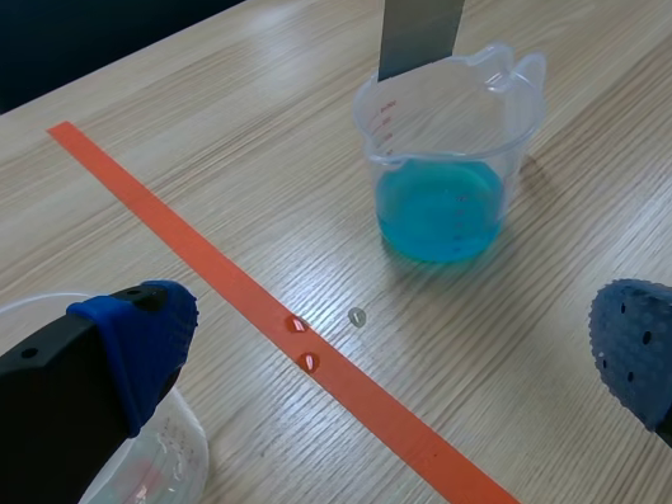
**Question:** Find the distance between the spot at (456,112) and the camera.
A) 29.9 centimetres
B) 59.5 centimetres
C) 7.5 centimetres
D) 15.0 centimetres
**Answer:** A)

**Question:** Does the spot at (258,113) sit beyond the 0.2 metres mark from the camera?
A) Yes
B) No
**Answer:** A)

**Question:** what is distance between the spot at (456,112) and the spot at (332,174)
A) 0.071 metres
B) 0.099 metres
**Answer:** B)

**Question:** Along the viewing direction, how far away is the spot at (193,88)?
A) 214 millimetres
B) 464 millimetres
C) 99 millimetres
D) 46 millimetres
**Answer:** B)

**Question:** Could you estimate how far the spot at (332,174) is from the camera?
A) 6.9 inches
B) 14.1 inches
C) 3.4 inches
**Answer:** B)

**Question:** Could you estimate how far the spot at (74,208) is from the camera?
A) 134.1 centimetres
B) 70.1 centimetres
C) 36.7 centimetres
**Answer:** C)

